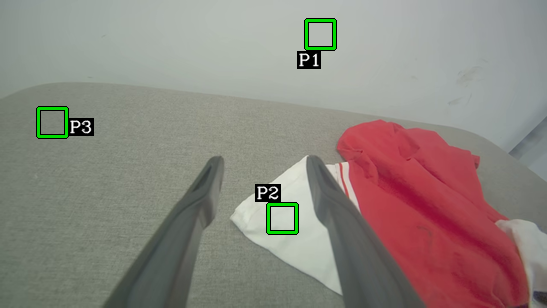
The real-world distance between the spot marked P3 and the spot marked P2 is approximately 33.0 cm.
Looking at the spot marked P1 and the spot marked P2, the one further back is the spot marked P1.
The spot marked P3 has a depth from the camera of 26.9 cm.
